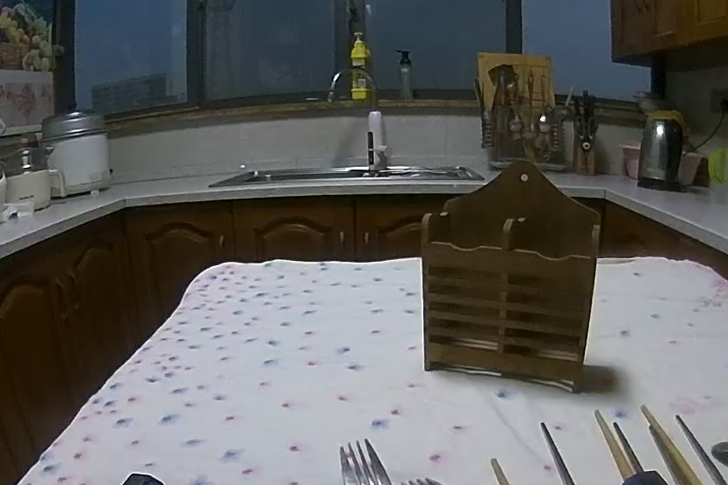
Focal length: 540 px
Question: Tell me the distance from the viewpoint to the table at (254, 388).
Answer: About 17.9 in.

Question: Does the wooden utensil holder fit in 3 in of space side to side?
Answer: no

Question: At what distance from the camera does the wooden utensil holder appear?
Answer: Maybe 17.3 in.

